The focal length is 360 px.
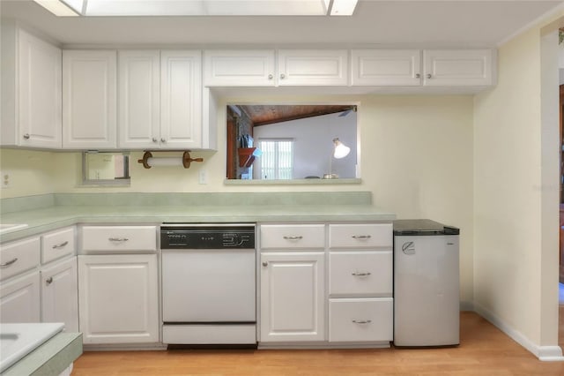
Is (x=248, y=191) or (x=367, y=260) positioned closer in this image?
(x=367, y=260)

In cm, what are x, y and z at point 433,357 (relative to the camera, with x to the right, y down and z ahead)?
(96, 107, 227)

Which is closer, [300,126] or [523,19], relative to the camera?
[523,19]

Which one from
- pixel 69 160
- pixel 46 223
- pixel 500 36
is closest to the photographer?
pixel 46 223

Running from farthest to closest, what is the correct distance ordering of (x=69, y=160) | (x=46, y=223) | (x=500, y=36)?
(x=69, y=160) > (x=500, y=36) > (x=46, y=223)

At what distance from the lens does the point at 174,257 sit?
2.29 metres

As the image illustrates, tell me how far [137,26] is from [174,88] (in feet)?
1.52

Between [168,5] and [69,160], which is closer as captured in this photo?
[168,5]

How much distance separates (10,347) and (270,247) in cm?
177

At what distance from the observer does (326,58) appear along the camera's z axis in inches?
102

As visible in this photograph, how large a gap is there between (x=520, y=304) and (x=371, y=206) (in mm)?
1173

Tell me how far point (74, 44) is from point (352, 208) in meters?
2.33

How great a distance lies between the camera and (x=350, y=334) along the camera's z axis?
235 cm

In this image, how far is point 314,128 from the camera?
3.21m

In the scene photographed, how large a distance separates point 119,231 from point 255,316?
1.02 metres

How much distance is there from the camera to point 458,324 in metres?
2.38

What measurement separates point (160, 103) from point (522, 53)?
2485mm

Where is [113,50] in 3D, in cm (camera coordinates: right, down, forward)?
(-121, -98, 257)

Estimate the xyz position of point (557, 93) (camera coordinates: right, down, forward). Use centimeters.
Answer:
(169, -58, 221)

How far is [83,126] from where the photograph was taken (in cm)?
258

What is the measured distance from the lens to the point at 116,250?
2293mm

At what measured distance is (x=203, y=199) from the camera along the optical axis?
115 inches

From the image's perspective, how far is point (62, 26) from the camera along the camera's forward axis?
2279 mm
